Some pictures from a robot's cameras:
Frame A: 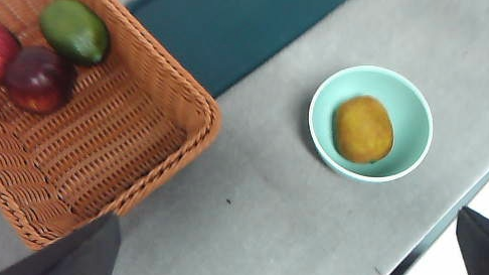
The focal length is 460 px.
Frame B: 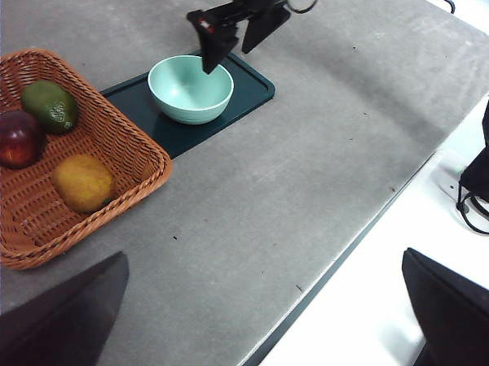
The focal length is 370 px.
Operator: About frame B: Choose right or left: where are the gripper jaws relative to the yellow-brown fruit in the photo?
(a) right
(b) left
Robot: a
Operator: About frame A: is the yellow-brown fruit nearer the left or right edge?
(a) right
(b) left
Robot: a
